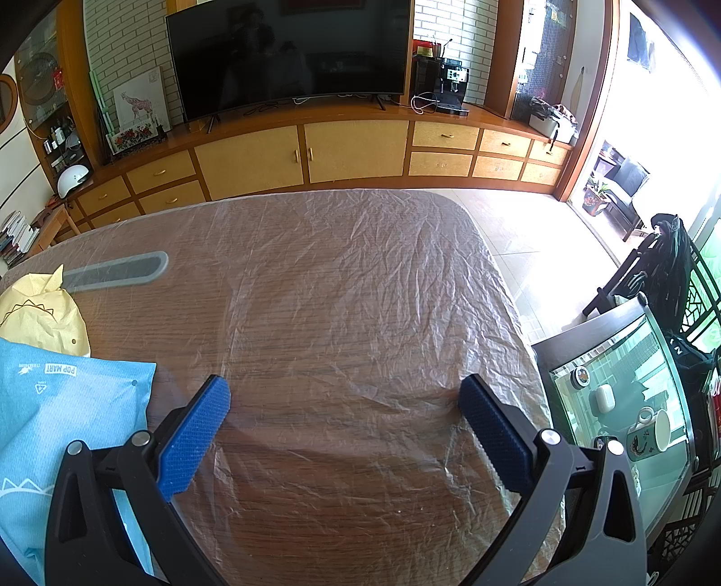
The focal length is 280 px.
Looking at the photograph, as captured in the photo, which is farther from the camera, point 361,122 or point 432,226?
point 361,122

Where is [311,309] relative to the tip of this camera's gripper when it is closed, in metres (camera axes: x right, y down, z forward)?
(-0.018, -0.034, 0.000)

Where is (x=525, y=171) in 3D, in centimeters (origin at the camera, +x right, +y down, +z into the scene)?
(125.8, -94.0, 150.8)

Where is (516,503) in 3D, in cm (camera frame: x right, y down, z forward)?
(6.8, 8.0, 7.5)

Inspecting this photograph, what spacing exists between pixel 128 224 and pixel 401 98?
1593 millimetres

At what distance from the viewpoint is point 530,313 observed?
1.045 meters

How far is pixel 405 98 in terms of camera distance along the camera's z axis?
4.037ft

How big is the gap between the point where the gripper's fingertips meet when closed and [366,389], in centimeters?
2.3

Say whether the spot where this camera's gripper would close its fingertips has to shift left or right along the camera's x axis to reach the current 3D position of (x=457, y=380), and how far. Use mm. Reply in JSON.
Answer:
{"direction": "right", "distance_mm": 45}

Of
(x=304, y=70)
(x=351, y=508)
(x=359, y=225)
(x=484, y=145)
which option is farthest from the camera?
(x=484, y=145)

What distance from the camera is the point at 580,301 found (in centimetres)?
107.6

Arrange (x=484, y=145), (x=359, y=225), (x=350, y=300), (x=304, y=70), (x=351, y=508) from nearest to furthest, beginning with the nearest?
(x=351, y=508)
(x=350, y=300)
(x=359, y=225)
(x=304, y=70)
(x=484, y=145)

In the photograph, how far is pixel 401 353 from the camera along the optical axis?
117mm

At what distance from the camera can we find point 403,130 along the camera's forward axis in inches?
49.31

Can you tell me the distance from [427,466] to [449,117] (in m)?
1.658

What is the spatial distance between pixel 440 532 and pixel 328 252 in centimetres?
14.4

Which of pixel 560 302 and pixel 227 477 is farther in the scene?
pixel 560 302

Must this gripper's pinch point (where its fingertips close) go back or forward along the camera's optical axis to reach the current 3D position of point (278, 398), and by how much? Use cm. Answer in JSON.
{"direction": "back", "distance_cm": 2.5}

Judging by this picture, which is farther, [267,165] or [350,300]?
[267,165]

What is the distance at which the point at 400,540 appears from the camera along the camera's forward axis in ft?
0.236

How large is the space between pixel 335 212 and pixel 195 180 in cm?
150.2

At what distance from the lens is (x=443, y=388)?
10.7 cm

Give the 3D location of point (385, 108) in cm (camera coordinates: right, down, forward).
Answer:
(19.9, -104.9, 120.8)

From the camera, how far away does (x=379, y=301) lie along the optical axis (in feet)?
0.433

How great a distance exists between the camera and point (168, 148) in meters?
1.068

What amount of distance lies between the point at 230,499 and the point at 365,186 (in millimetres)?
1632

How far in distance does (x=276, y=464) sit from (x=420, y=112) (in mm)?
1634
